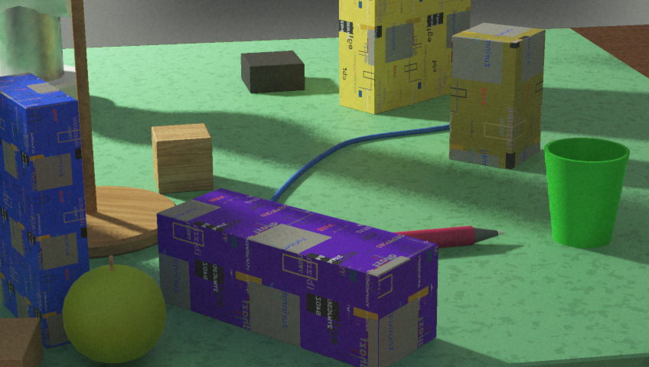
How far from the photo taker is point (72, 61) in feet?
5.743

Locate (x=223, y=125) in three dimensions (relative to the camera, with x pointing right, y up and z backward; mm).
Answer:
(-111, 64, -1460)

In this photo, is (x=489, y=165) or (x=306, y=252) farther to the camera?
(x=489, y=165)

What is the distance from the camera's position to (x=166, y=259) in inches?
39.01

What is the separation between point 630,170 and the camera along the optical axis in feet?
4.261

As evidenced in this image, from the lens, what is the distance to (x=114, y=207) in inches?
45.92

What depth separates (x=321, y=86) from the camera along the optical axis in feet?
5.298

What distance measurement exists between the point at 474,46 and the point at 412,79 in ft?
0.798

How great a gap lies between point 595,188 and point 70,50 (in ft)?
3.090

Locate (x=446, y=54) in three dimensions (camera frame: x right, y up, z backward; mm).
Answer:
(143, 151, -1556)

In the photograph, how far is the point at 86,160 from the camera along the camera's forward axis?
3.717 ft

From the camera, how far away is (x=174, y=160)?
1234 millimetres

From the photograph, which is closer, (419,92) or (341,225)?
(341,225)

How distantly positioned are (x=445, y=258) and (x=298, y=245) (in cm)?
20.3

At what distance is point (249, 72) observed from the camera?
1.578m

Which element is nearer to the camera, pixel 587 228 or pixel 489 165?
pixel 587 228

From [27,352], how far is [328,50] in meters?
1.000
